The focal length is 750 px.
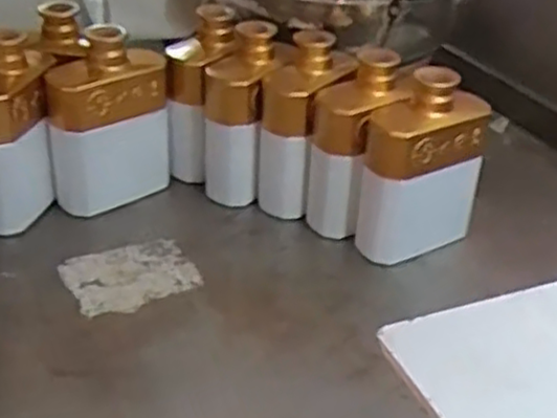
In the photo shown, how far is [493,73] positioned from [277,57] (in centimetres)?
28.3

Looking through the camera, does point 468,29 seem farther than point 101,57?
Yes

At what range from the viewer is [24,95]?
0.66 m

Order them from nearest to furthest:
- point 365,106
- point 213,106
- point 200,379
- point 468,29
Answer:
point 200,379, point 365,106, point 213,106, point 468,29

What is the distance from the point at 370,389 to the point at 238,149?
0.27 meters

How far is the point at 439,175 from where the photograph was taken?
0.63m

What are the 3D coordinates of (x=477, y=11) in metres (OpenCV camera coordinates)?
(0.211, -0.209, 0.796)

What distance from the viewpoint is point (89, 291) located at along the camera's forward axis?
631 millimetres

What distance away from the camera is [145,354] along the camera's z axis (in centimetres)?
57.5

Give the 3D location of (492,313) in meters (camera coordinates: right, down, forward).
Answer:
(0.125, 0.061, 0.440)

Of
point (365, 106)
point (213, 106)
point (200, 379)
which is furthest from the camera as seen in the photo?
point (213, 106)

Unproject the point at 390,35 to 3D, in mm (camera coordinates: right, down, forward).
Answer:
(113, -175, 759)

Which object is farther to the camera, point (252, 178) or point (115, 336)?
point (252, 178)

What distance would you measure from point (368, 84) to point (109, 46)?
0.808 ft

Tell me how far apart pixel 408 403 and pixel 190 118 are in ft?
1.13

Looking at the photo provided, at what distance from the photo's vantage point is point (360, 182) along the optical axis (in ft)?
2.13

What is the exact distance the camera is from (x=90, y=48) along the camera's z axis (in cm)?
70.5

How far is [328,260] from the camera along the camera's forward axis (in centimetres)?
67.6

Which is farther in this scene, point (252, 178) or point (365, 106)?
point (252, 178)

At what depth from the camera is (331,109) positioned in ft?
2.08

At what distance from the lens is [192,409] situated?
0.53m

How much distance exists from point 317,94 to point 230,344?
21.9 centimetres

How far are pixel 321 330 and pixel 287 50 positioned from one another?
0.846 feet
